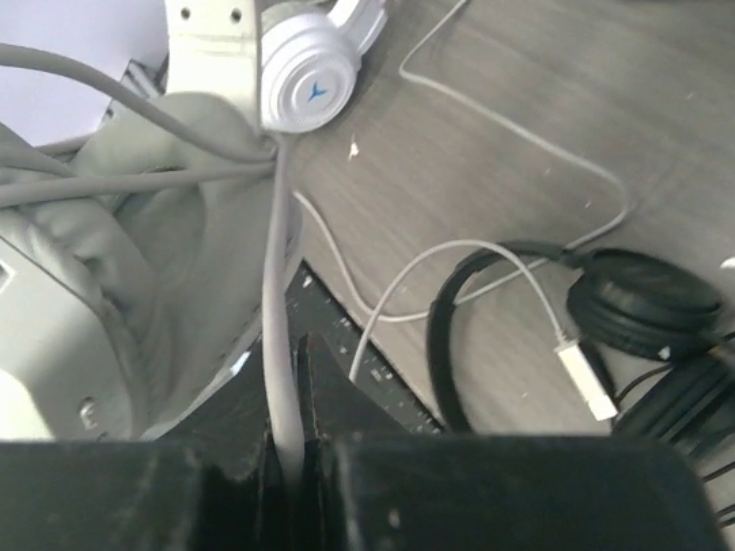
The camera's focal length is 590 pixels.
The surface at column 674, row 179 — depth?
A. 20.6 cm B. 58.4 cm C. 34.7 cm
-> C.
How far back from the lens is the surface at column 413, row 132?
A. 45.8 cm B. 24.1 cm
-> A.
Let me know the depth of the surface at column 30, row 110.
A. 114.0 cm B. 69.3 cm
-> B.
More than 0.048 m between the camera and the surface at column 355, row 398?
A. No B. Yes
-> B.
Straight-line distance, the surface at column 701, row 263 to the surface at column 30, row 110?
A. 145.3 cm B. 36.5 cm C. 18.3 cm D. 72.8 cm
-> D.
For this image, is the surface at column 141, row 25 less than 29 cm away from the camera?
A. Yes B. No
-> B.
